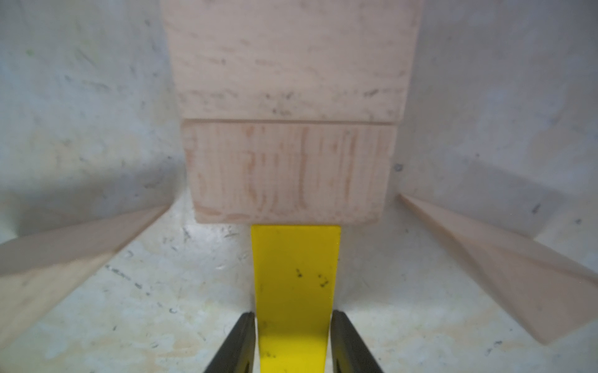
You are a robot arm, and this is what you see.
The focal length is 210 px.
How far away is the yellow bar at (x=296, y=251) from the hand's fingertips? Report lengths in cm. My estimate: 4.0 cm.
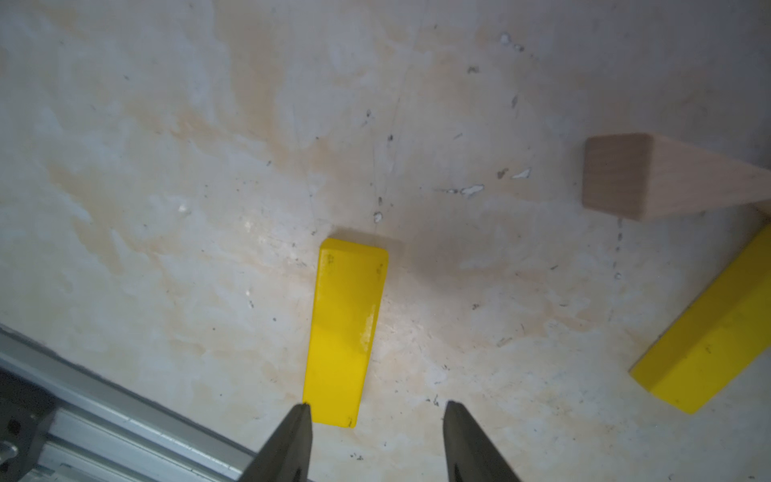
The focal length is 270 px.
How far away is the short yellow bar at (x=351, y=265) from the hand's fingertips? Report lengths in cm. My estimate: 5.0 cm.
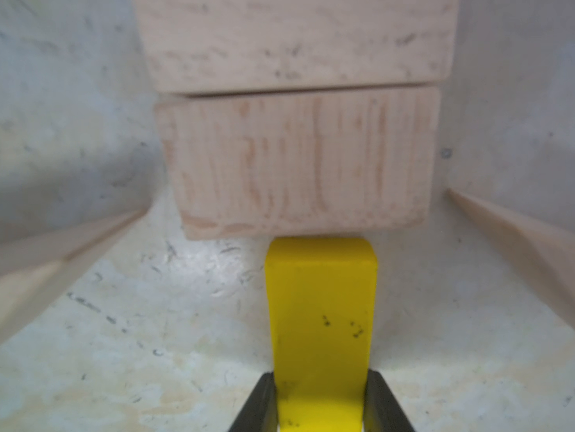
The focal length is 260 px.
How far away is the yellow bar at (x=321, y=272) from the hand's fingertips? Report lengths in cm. My estimate: 4.7 cm.
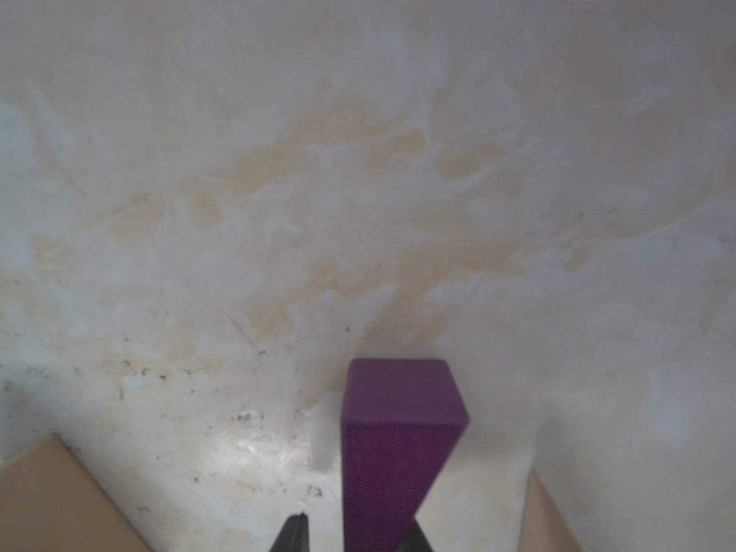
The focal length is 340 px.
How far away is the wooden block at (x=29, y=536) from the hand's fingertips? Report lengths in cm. My estimate: 9.2 cm.
